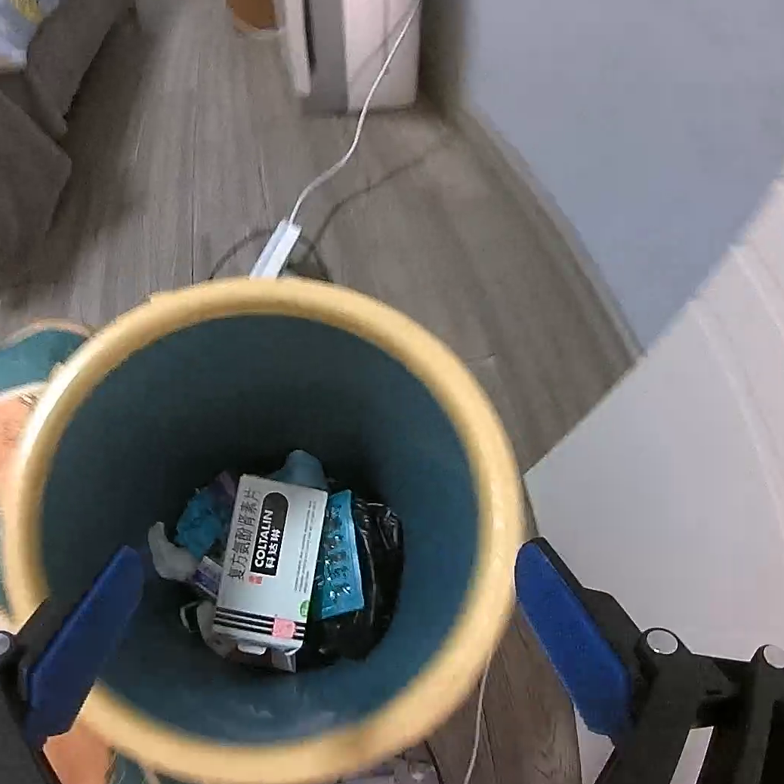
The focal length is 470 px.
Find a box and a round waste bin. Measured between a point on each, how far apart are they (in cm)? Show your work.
Box: at (273, 544), depth ≈ 34.5 cm
Round waste bin: at (218, 377), depth ≈ 29.1 cm
Difference across the image ≈ 12.5 cm
Depth difference = 34.5 − 29.1 = 5.4 cm
Total distance = √(difference across the image² + depth difference²) = √(12.5² + 5.4²) = 13.6 cm
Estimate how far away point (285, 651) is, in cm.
32.7
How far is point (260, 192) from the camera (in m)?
0.674
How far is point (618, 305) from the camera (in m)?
0.462
